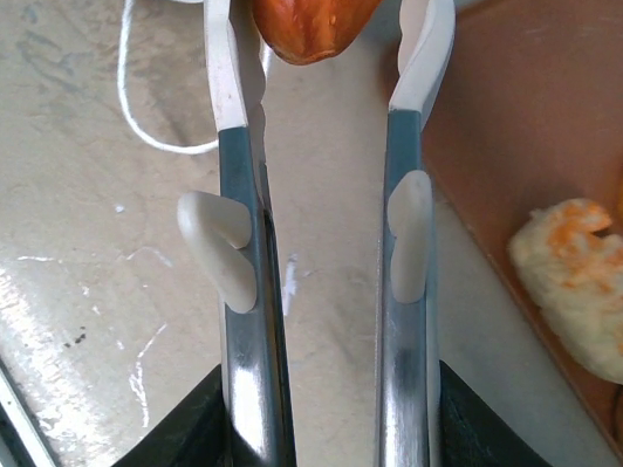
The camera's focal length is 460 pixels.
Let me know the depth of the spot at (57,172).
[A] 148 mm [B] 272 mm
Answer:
[B]
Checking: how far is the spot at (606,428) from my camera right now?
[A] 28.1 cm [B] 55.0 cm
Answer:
[A]
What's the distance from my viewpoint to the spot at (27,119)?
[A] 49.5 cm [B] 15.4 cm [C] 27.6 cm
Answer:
[C]
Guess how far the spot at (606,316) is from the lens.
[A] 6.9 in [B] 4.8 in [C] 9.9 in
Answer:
[C]
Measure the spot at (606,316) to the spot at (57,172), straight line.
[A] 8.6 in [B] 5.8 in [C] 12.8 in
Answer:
[C]
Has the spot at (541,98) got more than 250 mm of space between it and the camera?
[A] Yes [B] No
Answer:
[A]
